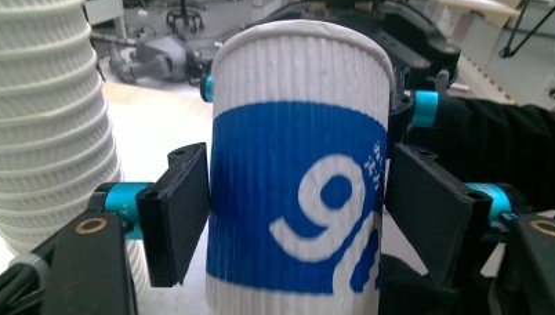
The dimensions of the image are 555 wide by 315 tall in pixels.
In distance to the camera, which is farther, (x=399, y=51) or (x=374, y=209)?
(x=399, y=51)

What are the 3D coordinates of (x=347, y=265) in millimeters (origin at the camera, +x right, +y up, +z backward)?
(18, -28, -78)

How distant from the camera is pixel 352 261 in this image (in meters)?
0.078

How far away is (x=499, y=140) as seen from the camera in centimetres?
31.0

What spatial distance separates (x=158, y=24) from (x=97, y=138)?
3.150 meters

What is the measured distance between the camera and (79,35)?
0.476ft

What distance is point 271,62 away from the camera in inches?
3.19

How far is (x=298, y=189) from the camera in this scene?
75 mm

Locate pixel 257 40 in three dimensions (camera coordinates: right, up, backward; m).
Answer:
(-0.006, 0.032, -0.083)

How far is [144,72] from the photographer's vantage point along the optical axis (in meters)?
1.938

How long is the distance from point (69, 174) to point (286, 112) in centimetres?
14.9

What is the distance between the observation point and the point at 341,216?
7.7 cm

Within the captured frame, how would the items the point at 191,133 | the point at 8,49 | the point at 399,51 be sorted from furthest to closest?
the point at 191,133 > the point at 399,51 > the point at 8,49

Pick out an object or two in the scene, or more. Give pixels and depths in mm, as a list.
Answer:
- cup [297,202]: 75 mm

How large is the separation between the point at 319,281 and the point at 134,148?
446 millimetres

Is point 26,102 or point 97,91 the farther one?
point 97,91

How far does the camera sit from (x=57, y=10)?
0.422 ft

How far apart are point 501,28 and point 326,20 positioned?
385.1 cm
